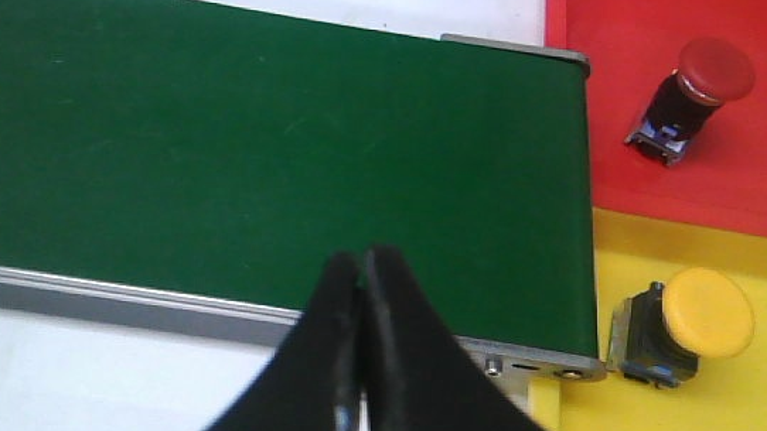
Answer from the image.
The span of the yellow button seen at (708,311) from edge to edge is 4cm.
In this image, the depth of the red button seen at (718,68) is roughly 36cm.
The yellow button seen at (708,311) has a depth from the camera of 29cm.
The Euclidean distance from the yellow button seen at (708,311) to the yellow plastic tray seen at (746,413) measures 9cm.
